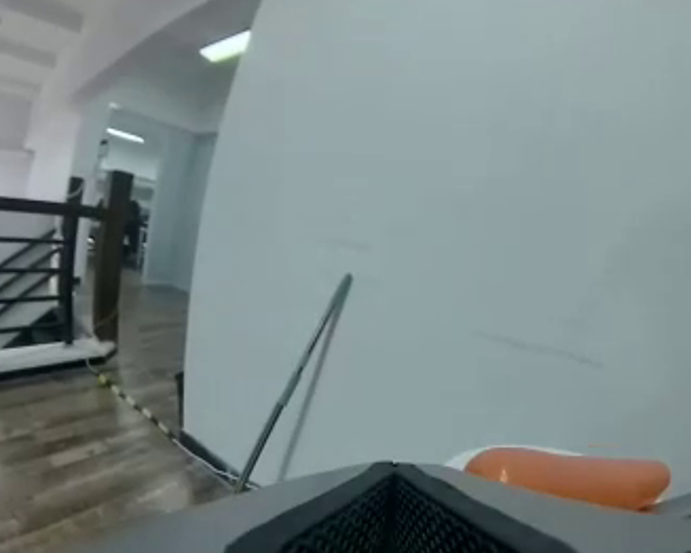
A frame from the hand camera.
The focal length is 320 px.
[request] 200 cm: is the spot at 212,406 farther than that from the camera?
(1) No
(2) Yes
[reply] 1
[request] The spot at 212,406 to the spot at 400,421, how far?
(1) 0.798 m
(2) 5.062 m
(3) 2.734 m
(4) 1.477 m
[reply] 1
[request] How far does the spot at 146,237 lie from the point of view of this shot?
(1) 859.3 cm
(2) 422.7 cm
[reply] 2
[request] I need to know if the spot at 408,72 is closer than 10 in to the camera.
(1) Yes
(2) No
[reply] 2
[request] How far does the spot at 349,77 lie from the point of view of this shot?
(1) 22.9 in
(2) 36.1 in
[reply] 2
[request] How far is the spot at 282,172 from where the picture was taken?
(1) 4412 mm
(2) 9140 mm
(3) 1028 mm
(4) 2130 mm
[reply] 3
